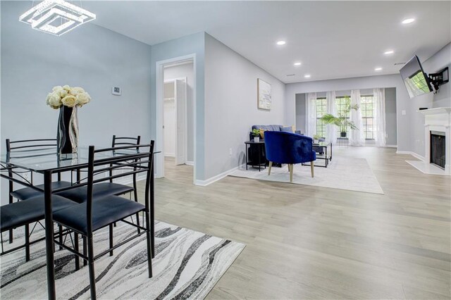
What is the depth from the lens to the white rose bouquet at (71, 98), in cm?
179.5
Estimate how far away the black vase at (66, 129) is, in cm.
180.8
